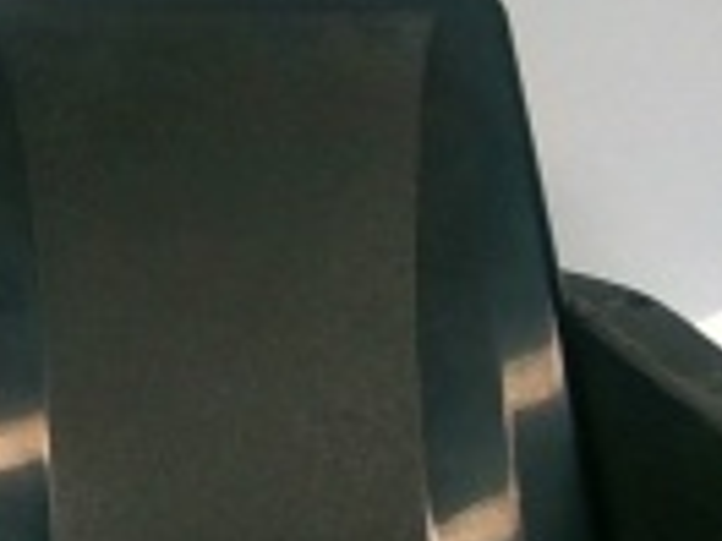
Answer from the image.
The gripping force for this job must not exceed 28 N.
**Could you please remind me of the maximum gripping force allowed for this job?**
The maximum gripping force allowed is 28 N.

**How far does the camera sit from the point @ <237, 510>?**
0.074m

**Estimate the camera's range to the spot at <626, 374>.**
0.083m

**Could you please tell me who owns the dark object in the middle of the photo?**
I'm sorry, but a photo can't show who owns it, so I can't tell.

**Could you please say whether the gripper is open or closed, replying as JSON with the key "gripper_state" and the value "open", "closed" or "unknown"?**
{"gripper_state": "unknown"}

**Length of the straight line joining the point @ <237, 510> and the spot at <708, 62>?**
0.102m

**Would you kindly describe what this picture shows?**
It is a blurry close-up of a broad, dark grey surface with dark bluish areas and tan strips beside it, another dark shape at the right, and a pale background at the upper right.

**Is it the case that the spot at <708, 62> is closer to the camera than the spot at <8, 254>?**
no

